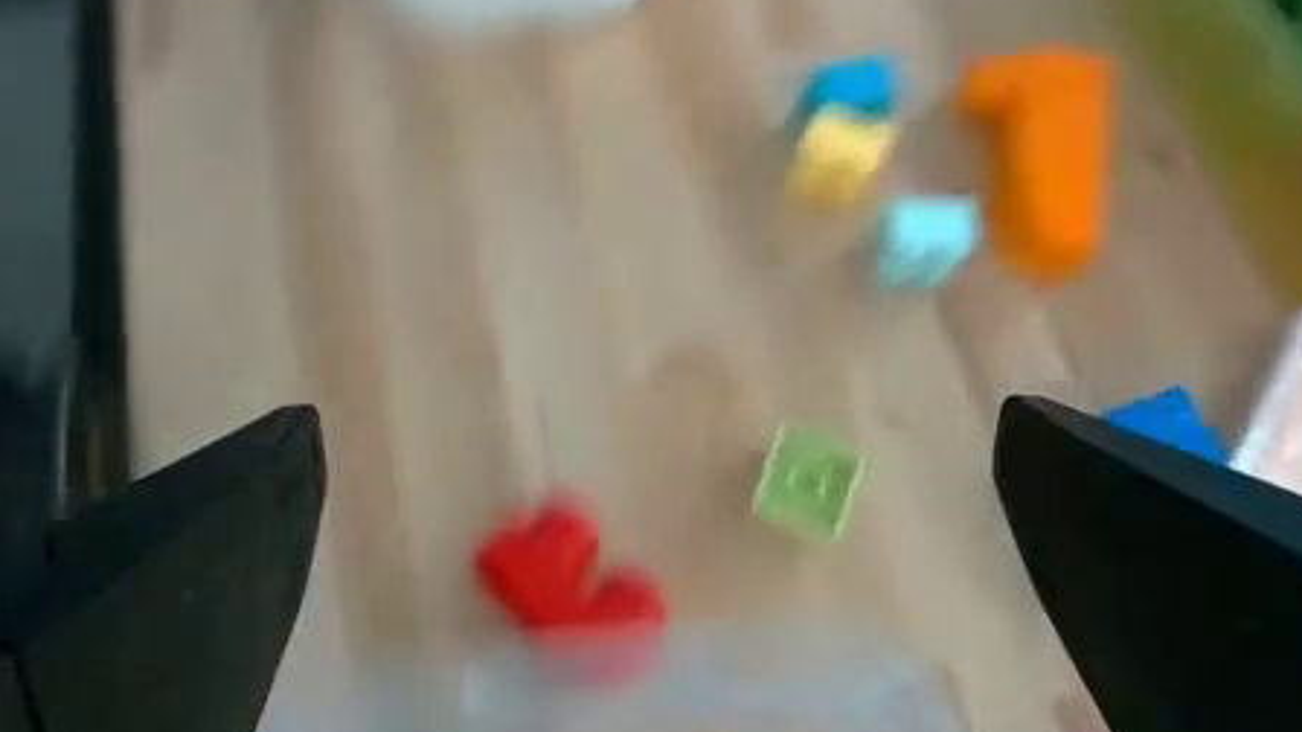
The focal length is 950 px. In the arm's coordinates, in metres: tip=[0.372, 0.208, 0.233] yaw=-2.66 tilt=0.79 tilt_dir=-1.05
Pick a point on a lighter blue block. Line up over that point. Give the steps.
Lighter blue block: pixel (931, 225)
Where the gripper would land: (647, 626)
Offset right in the picture ≈ 0.111 m
Offset up in the picture ≈ 0.145 m
Picture right, in the arm's axes = (cos(yaw), sin(yaw)) = (cos(-2.66), sin(-2.66)) = (-0.886, -0.463)
Picture up, in the arm's axes = (-sin(yaw), cos(yaw)) = (0.463, -0.886)
Move = offset right · picture right + offset up · picture up = 0.111 · (-0.886, -0.463) + 0.145 · (0.463, -0.886) = (-0.031, -0.180) m
Target = tip + move = (0.372, 0.208) + (-0.031, -0.180) = (0.341, 0.028) m
Distance to move = √((-0.031)² + (-0.180)²) = 0.183 m
Lined up before moving (within 0.02 m)? 0.183 ≥ 0.02, so no
